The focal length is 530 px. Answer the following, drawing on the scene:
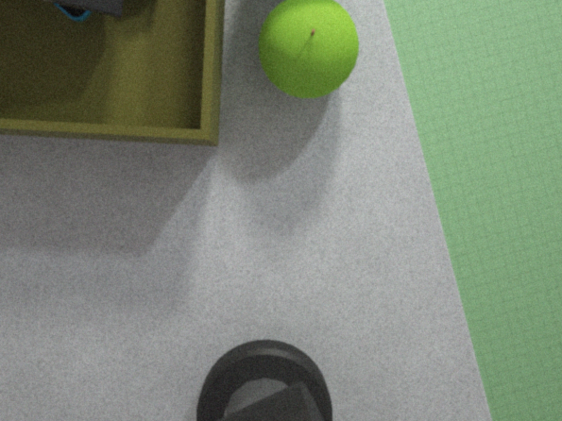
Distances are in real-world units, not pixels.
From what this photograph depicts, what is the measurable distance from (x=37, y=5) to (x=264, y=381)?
387mm

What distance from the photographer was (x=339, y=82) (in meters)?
0.433

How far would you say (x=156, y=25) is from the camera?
1.556ft

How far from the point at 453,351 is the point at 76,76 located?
431 millimetres

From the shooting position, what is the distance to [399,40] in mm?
1239

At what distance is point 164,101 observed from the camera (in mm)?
478

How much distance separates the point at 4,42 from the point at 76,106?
8.4cm

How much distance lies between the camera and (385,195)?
49.1cm

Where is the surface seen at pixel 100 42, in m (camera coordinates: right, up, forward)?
(-0.162, 0.151, 0.474)

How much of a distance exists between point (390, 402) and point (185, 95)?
0.344 m

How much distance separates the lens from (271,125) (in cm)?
48.5

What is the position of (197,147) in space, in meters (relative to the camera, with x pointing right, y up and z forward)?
(-0.076, 0.058, 0.484)

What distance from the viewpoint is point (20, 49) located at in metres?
0.472

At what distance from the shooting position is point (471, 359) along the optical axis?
0.501 m

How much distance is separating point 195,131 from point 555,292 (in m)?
1.167

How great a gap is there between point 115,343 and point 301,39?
0.317 meters

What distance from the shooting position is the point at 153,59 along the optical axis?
18.74 inches

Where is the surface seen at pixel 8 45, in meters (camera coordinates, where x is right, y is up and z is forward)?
(-0.243, 0.147, 0.472)
